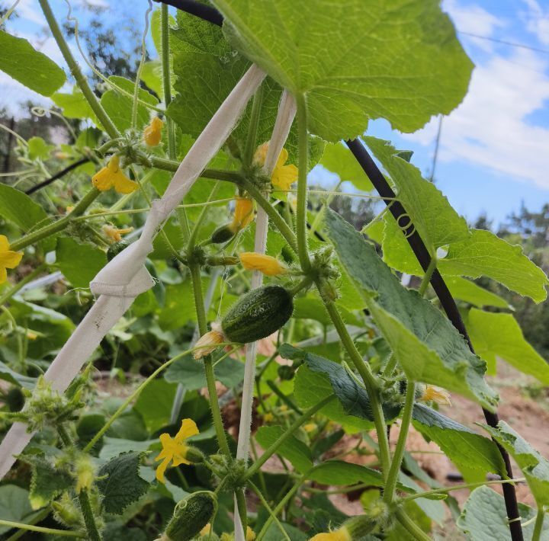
Determine whether the green vine stem at [207, 360] or the green cucumber leaf at [410, 321] is closer to the camera.
=> Should be the green cucumber leaf.
Could you tell me how long the small young cucumber at [258, 314] is in the real world?
=> 4.8 cm.
How wide does the small young cucumber at [258, 314] measure?
=> My estimate is 2.9 cm.
Before I go further, how long is the yellow cucumber flower at [174, 447]?
=> That's around 4.8 cm.
From this vantage point, how far off is the small young cucumber at [258, 314]?
=> I'd say 51.2 cm.
If I'm looking through this camera, how far away is the yellow cucumber flower at [174, 447]?
=> Looks like 57.8 cm.
